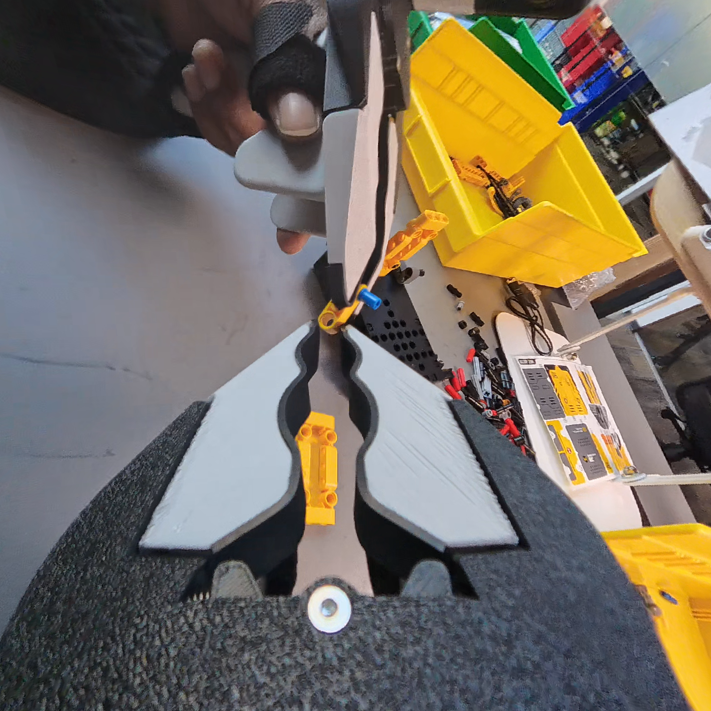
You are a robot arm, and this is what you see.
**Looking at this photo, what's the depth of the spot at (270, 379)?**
4.0 inches

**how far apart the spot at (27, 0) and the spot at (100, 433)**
8.6 inches

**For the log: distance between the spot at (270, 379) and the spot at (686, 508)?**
24.8 inches

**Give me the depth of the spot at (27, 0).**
7.2 inches

